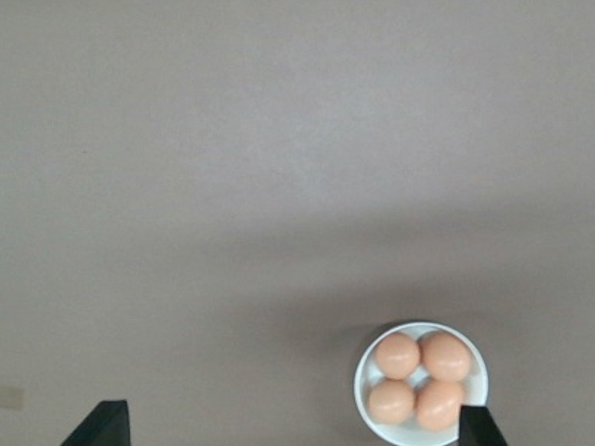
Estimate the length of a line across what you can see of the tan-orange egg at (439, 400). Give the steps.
Real size ≈ 4.4 cm
Endpoints: (436, 430), (442, 381)
Size in pixels = √((442 - 436)² + (430 - 381)²) = 49 px
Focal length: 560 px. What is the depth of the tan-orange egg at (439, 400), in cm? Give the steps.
Distance from the camera = focal length × real size / size in pixels = 560 × 4.4 / 49 = 50.3 cm
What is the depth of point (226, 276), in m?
0.55
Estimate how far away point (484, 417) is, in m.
0.14
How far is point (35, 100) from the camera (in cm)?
54.2
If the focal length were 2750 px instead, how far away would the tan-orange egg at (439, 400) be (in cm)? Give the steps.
Distance from the camera = focal length × real size / size in pixels = 2750 × 4.4 / 49 = 246.9 cm
